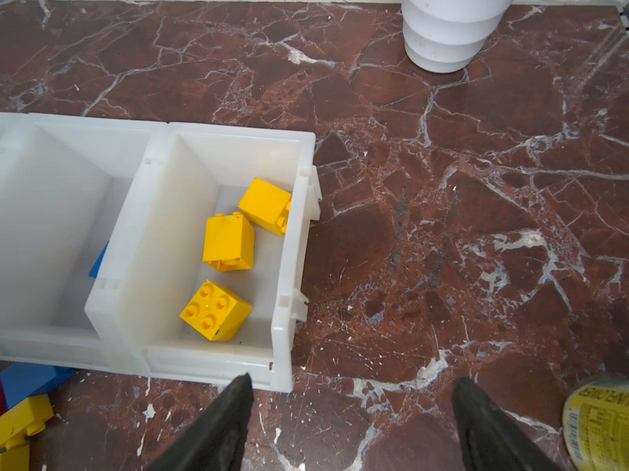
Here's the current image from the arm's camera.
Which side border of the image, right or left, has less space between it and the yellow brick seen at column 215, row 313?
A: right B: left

B

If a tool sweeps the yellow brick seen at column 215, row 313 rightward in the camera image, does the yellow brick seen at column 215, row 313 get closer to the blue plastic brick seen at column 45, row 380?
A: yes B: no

B

